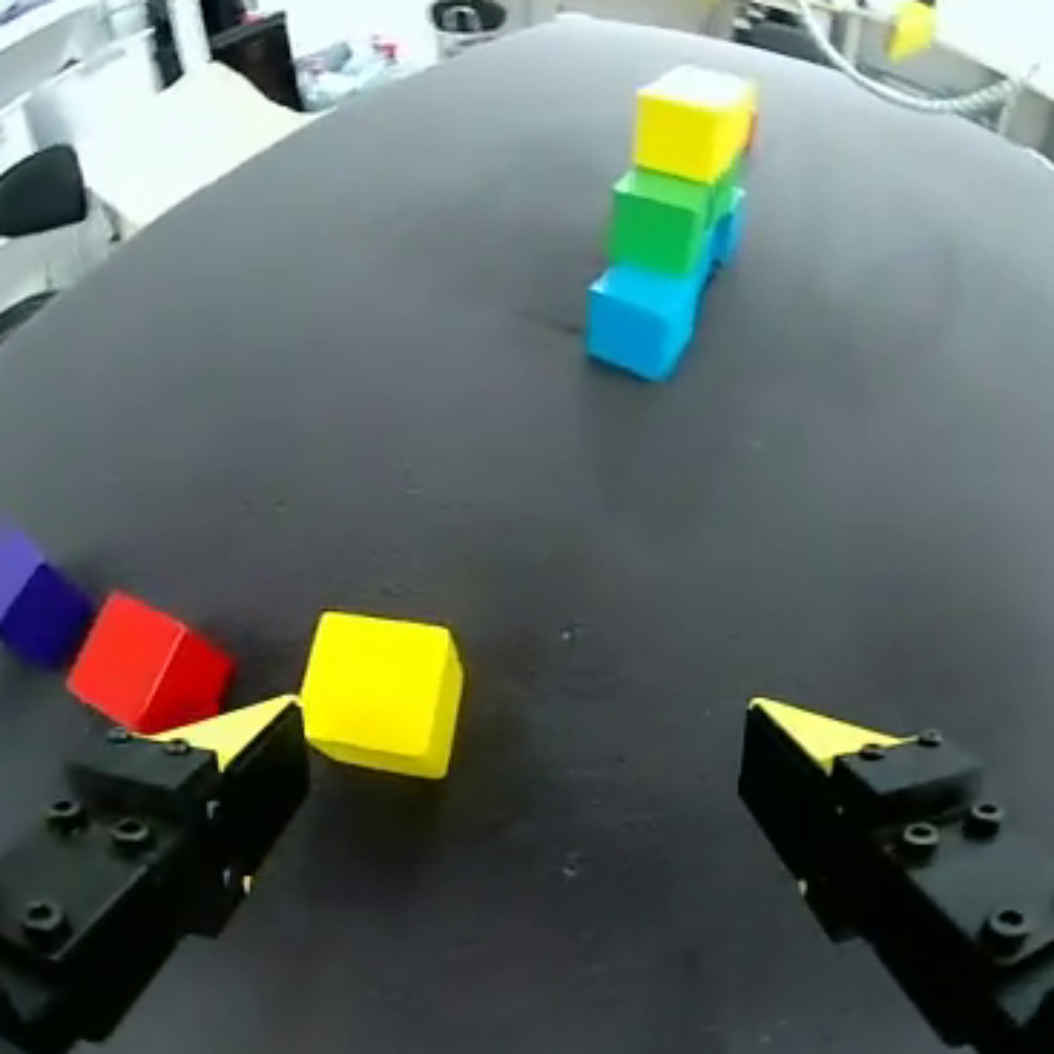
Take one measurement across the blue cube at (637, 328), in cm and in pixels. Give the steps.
Real span ≈ 3.6 cm
Opposite edges: (628, 372), (649, 273)
Span in pixels = sqrt((649 - 628)^2 + (372 - 273)^2) = 101 px
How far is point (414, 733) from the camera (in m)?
0.117
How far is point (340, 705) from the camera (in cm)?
12.0
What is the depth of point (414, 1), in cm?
211.8
